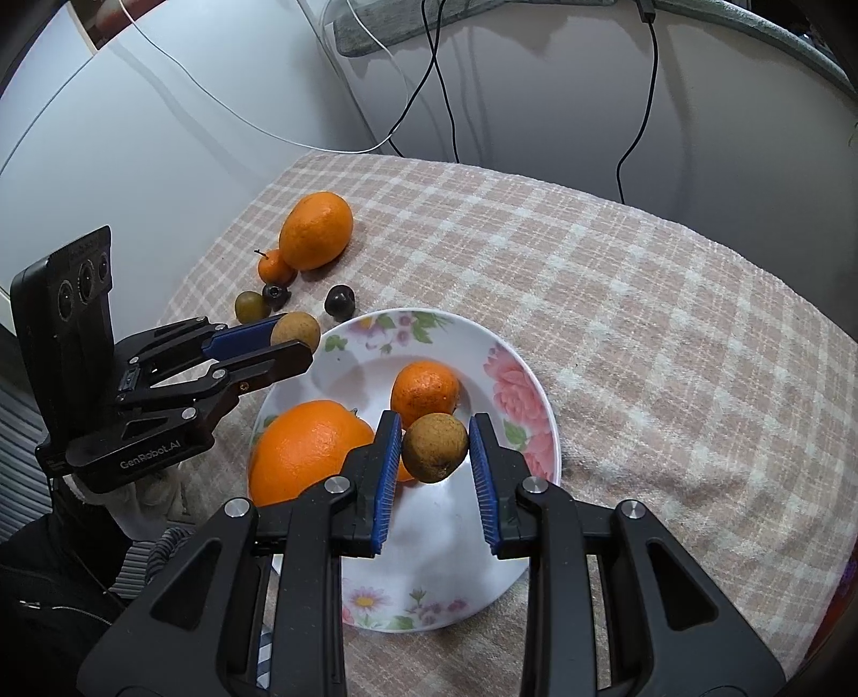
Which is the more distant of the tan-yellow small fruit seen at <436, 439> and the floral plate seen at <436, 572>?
the floral plate
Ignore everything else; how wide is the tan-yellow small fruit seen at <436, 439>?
2.6 cm
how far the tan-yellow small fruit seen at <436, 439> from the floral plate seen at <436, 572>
8.2 cm
